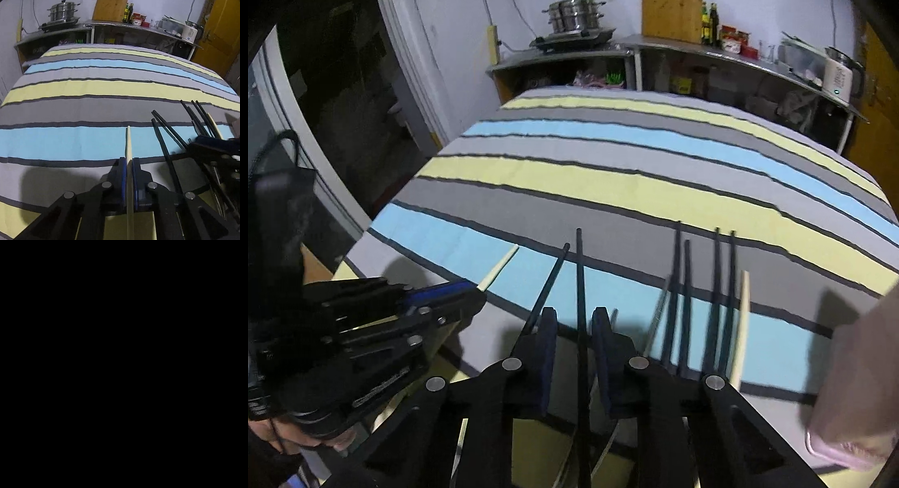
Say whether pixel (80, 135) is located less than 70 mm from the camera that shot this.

No.

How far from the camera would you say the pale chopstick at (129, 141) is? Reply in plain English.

Estimated at 143 mm.

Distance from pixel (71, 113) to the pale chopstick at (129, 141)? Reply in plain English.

My estimate is 87 mm.

